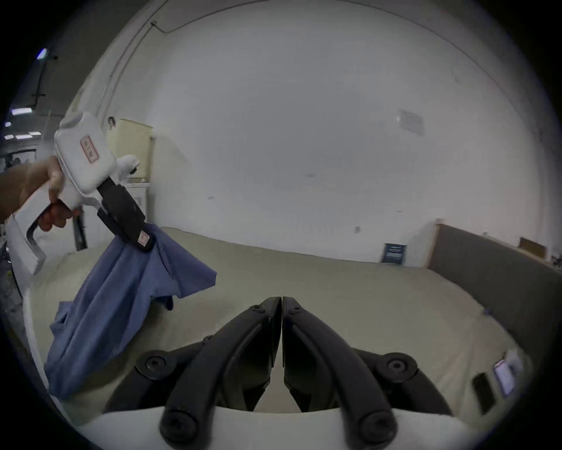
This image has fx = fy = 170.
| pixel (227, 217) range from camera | 106.2 cm |
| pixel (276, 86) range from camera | 84.9 cm |
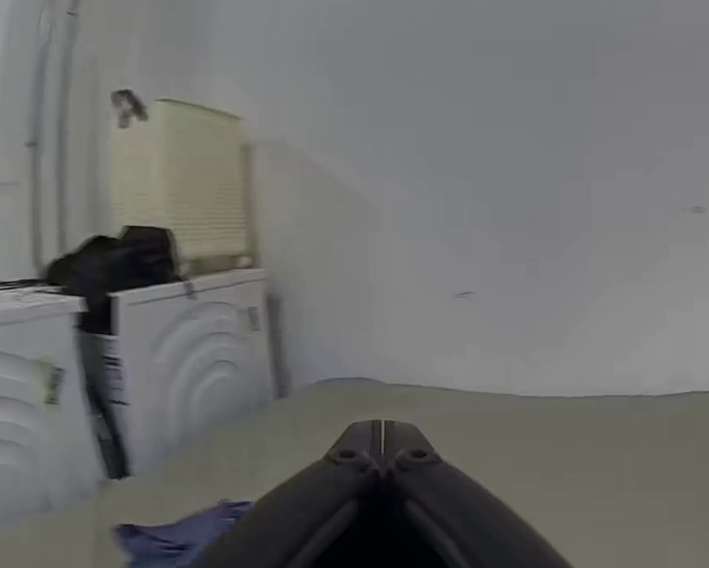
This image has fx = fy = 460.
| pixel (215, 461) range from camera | 85.4 cm |
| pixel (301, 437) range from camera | 97.0 cm |
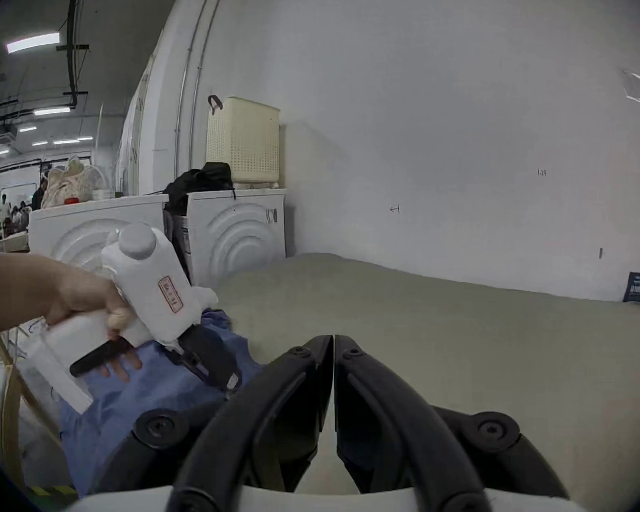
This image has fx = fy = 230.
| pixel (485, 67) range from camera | 53.9 cm |
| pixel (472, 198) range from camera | 75.1 cm |
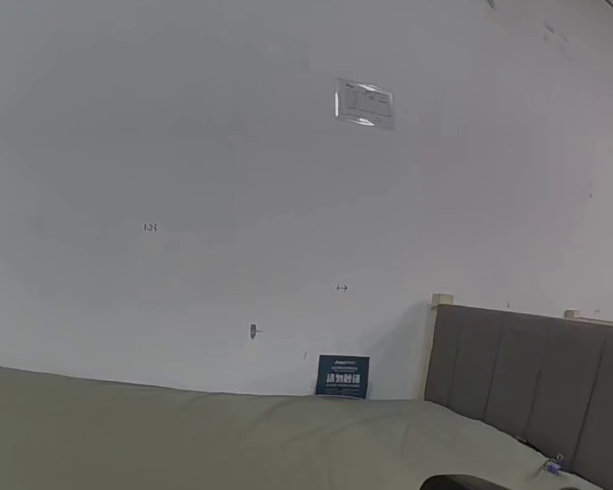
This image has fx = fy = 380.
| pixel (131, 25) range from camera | 108.2 cm |
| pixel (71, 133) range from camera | 100.2 cm |
